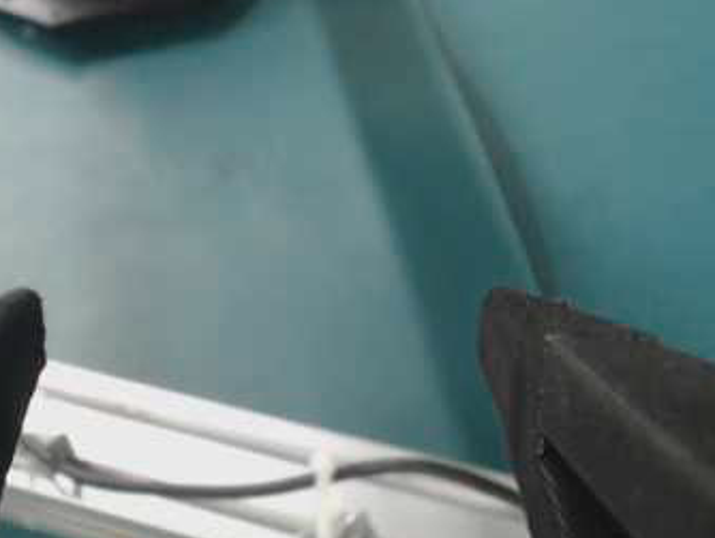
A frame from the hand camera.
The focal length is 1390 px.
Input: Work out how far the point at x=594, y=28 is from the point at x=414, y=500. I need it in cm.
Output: 34cm
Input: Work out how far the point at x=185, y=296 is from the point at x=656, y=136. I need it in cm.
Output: 24cm
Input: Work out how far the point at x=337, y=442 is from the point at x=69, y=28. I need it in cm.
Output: 35cm
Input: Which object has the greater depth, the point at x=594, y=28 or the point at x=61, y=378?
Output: the point at x=594, y=28
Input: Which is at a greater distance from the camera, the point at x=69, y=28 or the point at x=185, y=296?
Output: the point at x=69, y=28
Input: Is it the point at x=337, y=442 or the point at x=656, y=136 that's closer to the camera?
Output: the point at x=337, y=442
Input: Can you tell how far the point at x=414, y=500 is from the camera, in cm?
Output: 49cm
